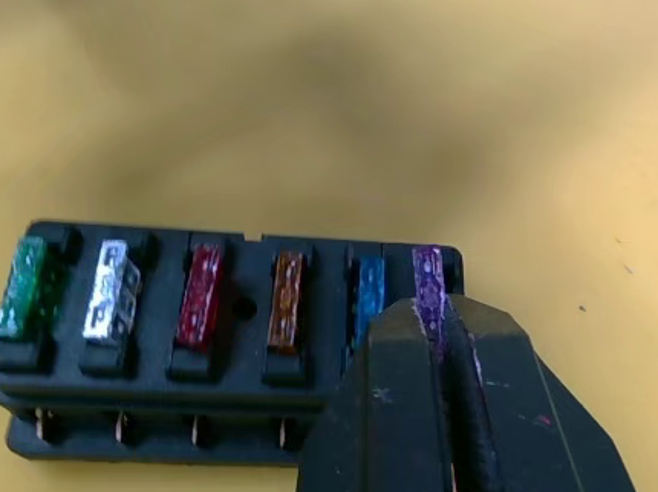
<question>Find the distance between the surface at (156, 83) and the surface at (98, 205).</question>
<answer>4.4 centimetres.</answer>
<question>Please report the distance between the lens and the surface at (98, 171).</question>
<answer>17.4 centimetres.</answer>
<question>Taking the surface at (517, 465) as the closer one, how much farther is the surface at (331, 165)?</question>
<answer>12.0 centimetres.</answer>
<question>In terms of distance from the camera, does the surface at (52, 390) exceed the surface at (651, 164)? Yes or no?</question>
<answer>No.</answer>
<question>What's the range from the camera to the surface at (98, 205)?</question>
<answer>16.9 centimetres.</answer>
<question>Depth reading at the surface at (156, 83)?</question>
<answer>18.8 centimetres.</answer>
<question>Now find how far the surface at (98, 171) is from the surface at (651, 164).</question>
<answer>16.9 centimetres.</answer>
